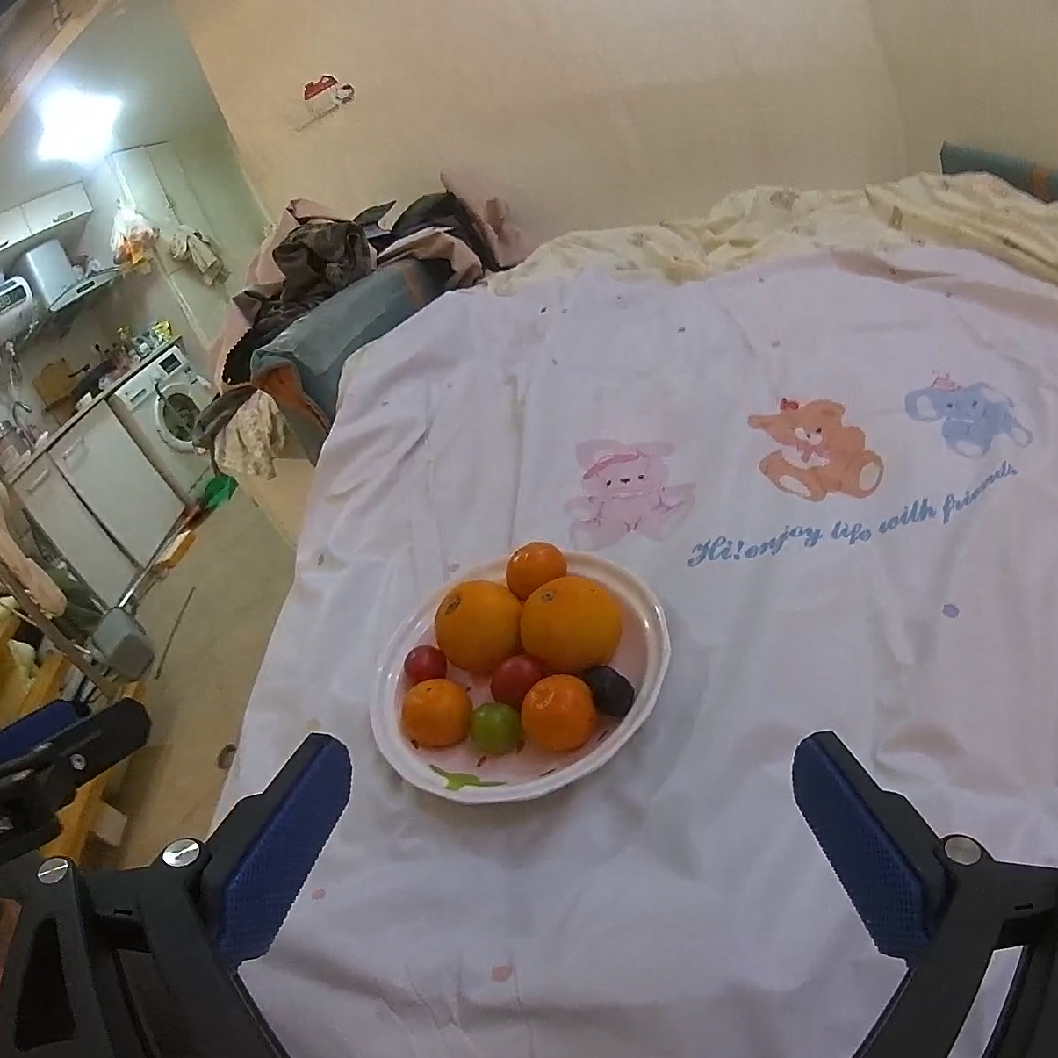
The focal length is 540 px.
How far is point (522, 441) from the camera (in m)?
0.51
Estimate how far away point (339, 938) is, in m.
0.23
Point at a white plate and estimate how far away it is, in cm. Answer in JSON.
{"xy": [527, 774], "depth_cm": 29.7}
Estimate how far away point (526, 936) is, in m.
0.22
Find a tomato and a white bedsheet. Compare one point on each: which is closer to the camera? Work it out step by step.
Tomato: pixel (512, 680), depth ≈ 32.2 cm
White bedsheet: pixel (483, 992), depth ≈ 20.1 cm
Comparison: 20.1 < 32.2
Closer to the camera: white bedsheet
